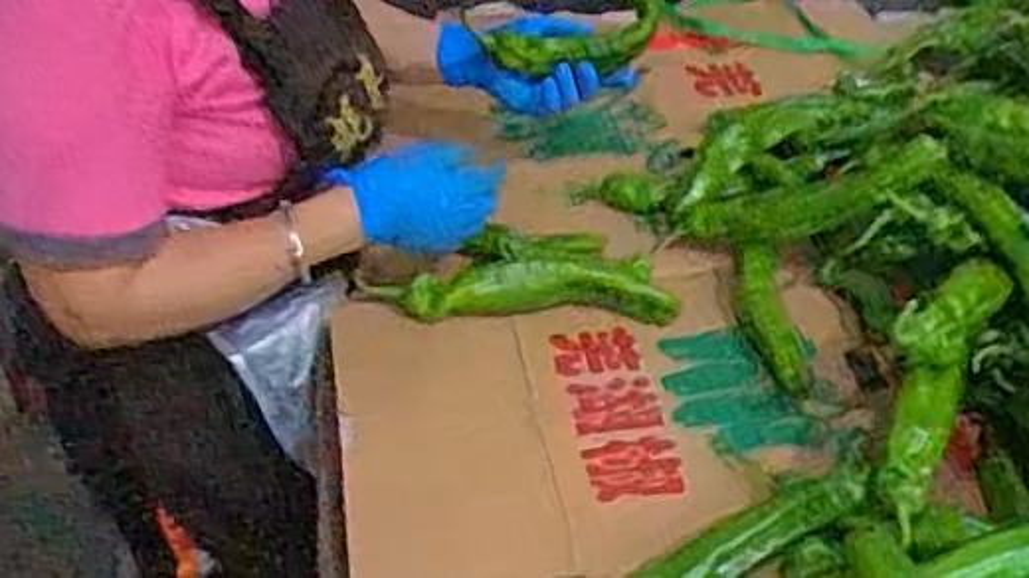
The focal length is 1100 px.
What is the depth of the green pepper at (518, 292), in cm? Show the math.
Edge pixels: (357, 290), (668, 294)
True size ≈ 26.5 cm
Size in pixels = √((668 - 357)² + (294 - 290)²) = 311 px
Distance from the camera = focal length · true size / size in pixels = 1100 · 26.5 / 311 = 93.7 cm
